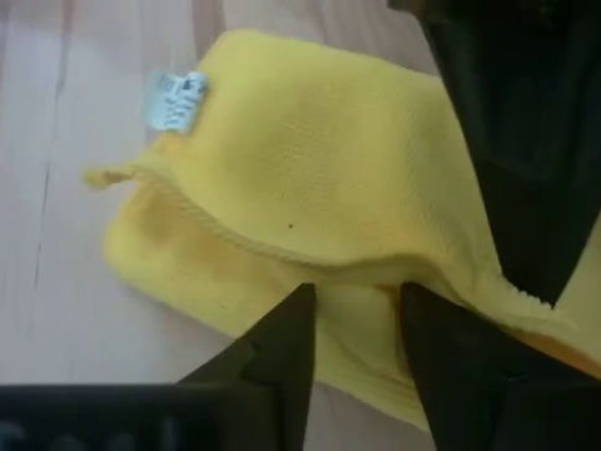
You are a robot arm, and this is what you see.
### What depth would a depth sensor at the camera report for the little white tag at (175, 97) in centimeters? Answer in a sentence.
The little white tag at (175, 97) sits about 15.7 cm away.

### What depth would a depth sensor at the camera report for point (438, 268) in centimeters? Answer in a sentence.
Point (438, 268) sits about 11.0 cm away.

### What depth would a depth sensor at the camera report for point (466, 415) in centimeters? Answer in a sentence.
Point (466, 415) sits about 7.0 cm away.

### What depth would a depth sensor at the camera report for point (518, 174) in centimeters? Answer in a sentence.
Point (518, 174) sits about 8.0 cm away.

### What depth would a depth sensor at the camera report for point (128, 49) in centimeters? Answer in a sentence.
Point (128, 49) sits about 20.1 cm away.

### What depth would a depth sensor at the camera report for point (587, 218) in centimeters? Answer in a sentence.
Point (587, 218) sits about 8.1 cm away.

